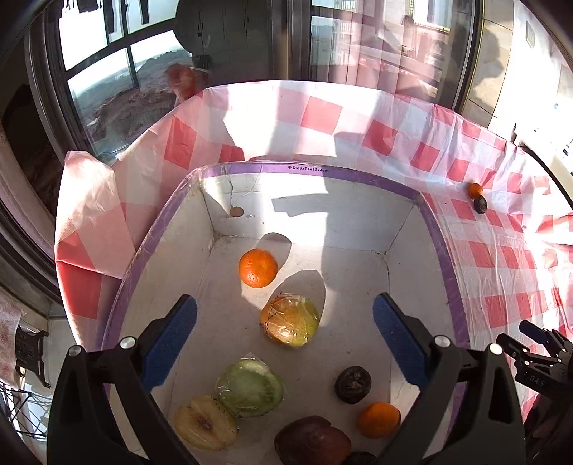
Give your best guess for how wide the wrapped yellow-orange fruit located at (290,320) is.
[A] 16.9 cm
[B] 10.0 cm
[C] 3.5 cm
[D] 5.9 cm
D

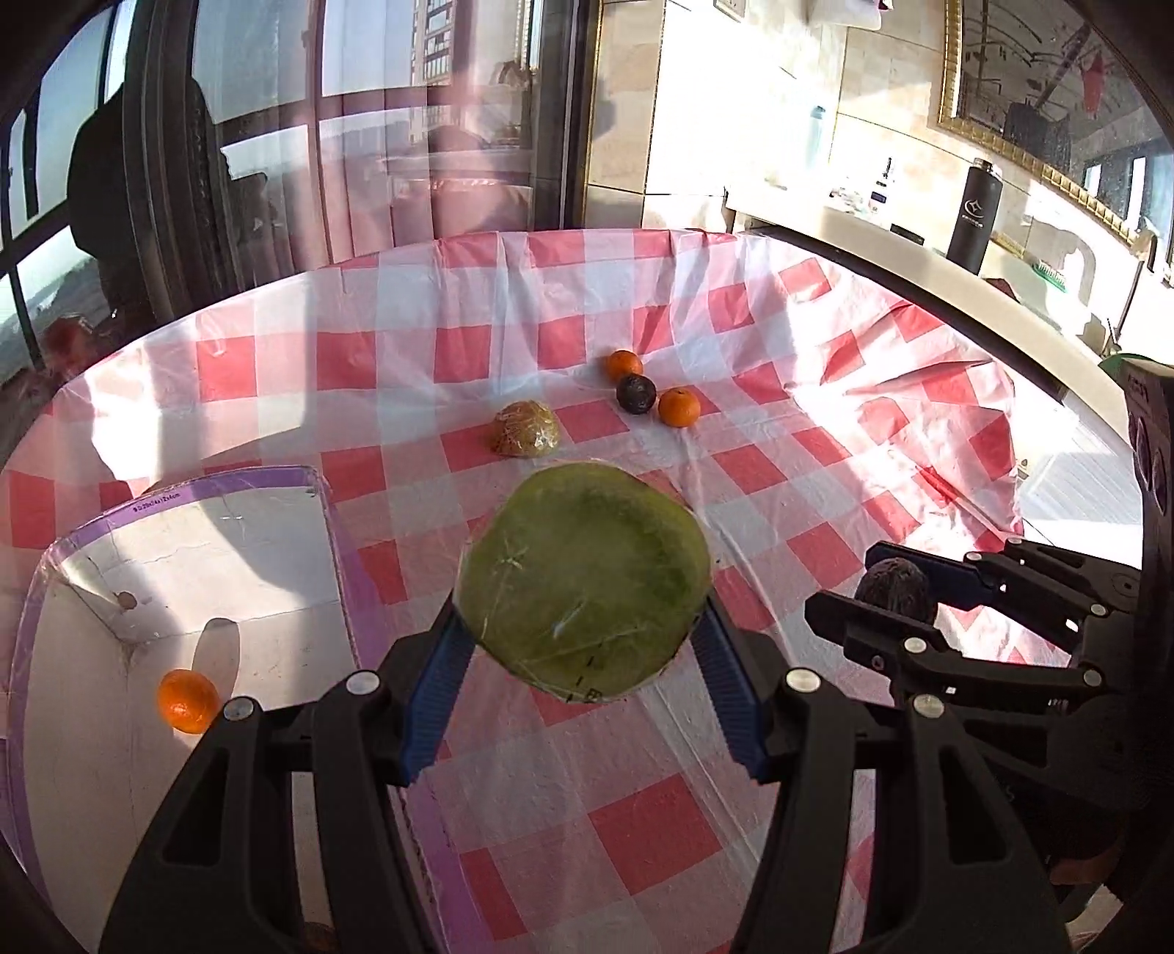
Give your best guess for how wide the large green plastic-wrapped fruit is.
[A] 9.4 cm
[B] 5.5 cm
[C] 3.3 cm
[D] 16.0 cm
B

